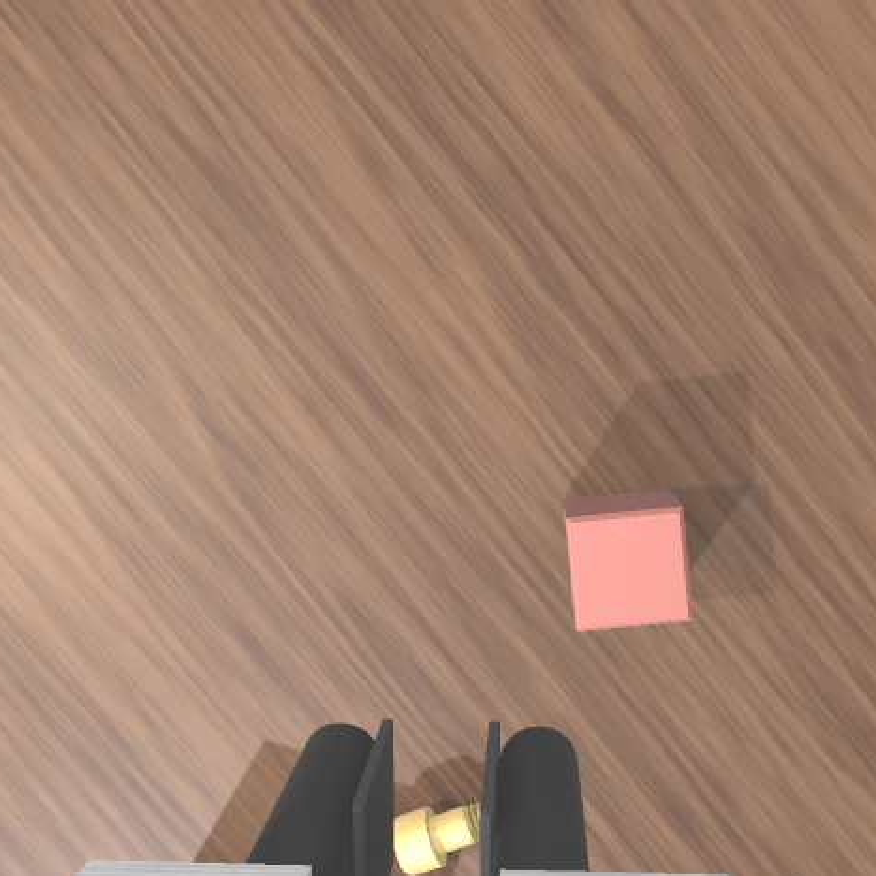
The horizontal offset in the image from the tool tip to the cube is 3.4 centimetres to the right.
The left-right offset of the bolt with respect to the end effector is 1.4 centimetres to the left.
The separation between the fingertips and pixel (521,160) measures 16.9 centimetres.
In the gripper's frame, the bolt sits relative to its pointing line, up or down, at 7.9 centimetres down.
